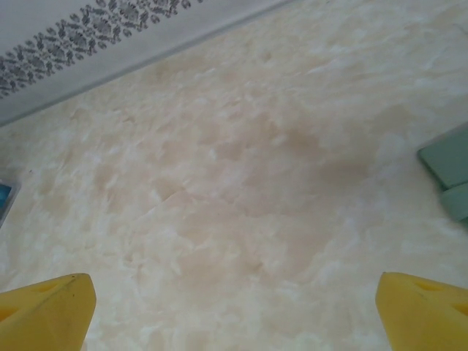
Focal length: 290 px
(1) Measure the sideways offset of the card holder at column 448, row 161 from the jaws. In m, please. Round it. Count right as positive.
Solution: 0.16
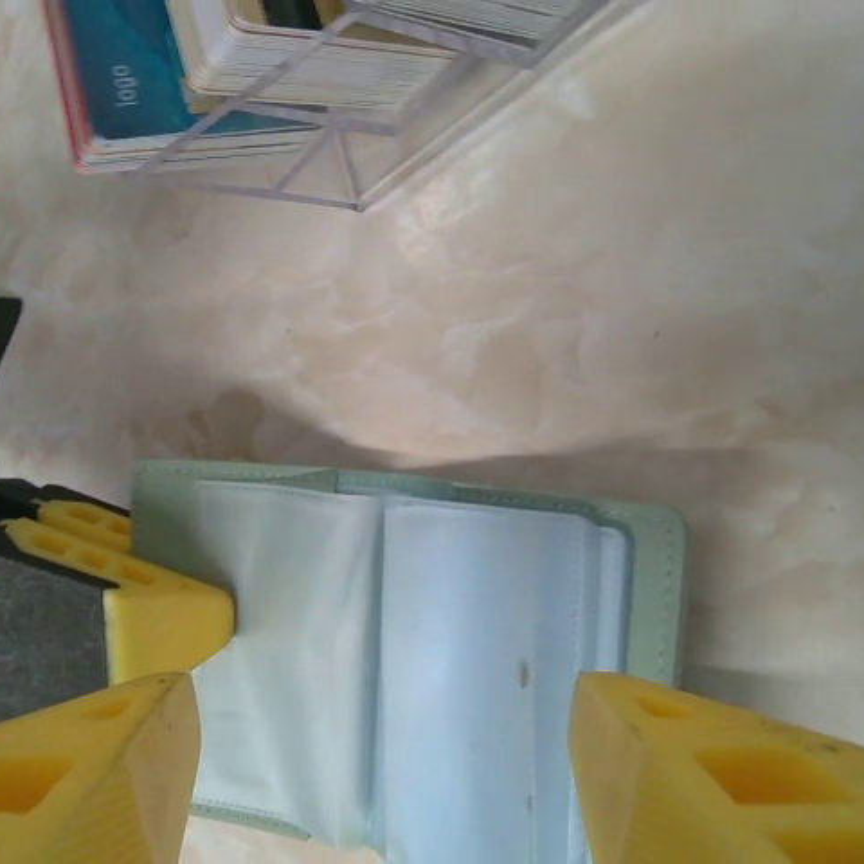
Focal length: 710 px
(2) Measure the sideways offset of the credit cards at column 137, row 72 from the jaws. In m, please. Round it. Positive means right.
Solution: -0.06
